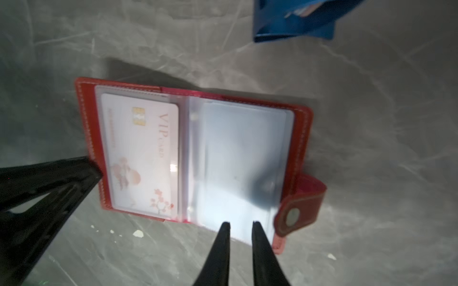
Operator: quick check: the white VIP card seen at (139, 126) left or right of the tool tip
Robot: To grasp the white VIP card seen at (139, 126), the jaws have to slide left.
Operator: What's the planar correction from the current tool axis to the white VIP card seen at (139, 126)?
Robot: The alignment correction needed for the white VIP card seen at (139, 126) in the gripper's frame is 0.066 m to the left and 0.046 m up.
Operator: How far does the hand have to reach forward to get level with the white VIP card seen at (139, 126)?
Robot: The remaining forward travel before the fingers are even with the white VIP card seen at (139, 126) is 0.040 m.
